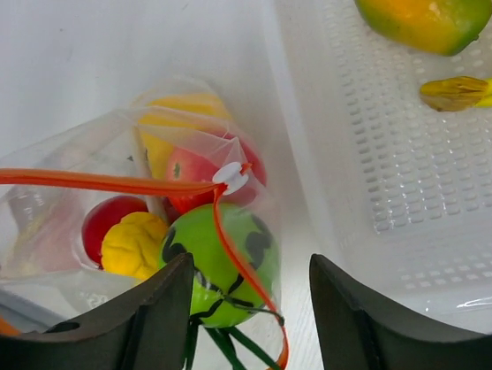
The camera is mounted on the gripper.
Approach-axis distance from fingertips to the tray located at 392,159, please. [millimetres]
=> roughly 168 millimetres
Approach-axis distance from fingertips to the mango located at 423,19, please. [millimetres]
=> roughly 198 millimetres
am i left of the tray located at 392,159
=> yes
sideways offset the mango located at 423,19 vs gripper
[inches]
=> right: 5.1 inches
